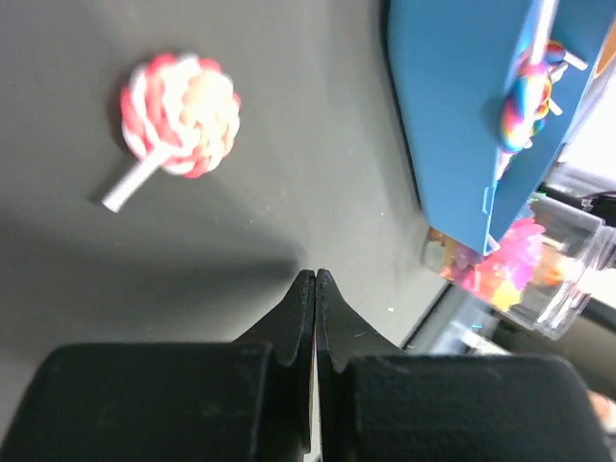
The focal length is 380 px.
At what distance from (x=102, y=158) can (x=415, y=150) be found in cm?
11.9

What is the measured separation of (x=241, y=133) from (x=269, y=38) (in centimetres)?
2.3

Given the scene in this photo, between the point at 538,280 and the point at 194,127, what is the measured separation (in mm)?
237

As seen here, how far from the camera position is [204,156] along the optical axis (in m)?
0.083

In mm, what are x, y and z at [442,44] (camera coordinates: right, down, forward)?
(35, -51, 101)

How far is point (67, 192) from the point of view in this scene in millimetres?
70

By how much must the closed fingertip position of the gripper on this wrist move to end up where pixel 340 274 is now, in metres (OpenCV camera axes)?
(0.012, 0.002, 0.034)

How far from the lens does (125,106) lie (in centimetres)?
6.8

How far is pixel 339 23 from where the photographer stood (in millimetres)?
101

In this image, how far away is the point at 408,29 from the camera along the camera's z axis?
106 millimetres

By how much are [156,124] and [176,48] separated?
0.015 metres

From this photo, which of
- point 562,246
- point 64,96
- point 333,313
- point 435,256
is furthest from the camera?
point 435,256

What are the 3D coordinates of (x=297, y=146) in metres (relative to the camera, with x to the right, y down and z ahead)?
(-0.005, -0.025, 0.113)

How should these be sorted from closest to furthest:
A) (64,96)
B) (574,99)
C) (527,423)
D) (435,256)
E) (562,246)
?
(527,423)
(64,96)
(574,99)
(562,246)
(435,256)

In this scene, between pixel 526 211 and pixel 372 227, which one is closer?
pixel 372 227

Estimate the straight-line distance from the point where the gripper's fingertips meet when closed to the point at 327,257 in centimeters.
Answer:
1.6

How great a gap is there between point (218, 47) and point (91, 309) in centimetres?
6.5

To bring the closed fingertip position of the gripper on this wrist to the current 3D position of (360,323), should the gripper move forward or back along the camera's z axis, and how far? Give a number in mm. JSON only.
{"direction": "back", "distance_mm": 58}

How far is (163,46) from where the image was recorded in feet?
0.229

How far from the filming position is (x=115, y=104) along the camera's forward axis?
0.224ft

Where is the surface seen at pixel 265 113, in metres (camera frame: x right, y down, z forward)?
(-0.012, -0.030, 0.097)

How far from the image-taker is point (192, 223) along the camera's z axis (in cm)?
9.6

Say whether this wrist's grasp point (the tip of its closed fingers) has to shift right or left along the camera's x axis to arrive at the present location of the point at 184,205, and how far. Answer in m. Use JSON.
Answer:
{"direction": "left", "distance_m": 0.032}

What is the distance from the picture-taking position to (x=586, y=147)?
75.2 cm

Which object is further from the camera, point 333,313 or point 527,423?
point 333,313

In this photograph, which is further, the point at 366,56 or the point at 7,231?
the point at 366,56

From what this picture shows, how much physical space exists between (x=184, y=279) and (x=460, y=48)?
0.316 feet
